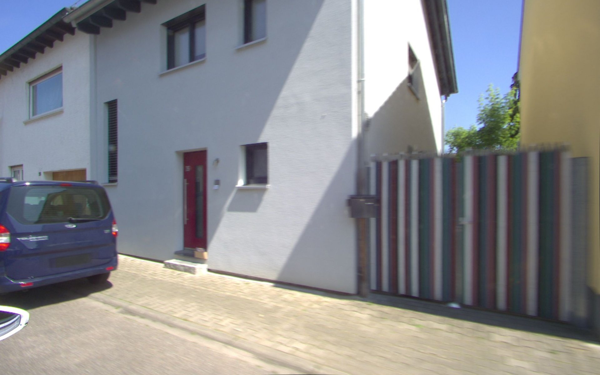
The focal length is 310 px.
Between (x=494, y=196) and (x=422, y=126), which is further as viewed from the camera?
(x=422, y=126)

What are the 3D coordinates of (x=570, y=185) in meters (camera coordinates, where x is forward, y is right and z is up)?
(3.47, 3.05, 0.09)

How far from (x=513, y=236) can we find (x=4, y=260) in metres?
6.34

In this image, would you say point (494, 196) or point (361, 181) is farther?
point (361, 181)

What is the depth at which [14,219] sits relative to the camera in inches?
155

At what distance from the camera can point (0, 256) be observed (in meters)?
3.87

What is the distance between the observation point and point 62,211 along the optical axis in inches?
197

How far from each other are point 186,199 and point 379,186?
4184mm

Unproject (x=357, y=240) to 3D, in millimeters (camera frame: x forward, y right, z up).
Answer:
(4542, 848, -673)

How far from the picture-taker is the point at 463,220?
4.04 metres

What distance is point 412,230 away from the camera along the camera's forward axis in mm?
4317

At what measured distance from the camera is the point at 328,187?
15.5ft

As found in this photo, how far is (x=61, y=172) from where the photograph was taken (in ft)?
33.2

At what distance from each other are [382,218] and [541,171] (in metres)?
1.96

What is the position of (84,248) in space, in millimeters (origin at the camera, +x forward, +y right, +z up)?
(4583, -3227, -791)

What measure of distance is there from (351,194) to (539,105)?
5.81 m

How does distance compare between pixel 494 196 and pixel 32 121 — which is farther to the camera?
pixel 32 121

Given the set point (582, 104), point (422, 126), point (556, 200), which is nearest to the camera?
point (556, 200)

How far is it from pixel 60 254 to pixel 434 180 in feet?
17.5

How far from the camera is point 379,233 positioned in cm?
457

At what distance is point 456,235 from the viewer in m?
4.02

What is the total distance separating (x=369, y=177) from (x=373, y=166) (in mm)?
162

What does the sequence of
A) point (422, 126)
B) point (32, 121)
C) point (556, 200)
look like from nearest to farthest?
point (556, 200) < point (422, 126) < point (32, 121)
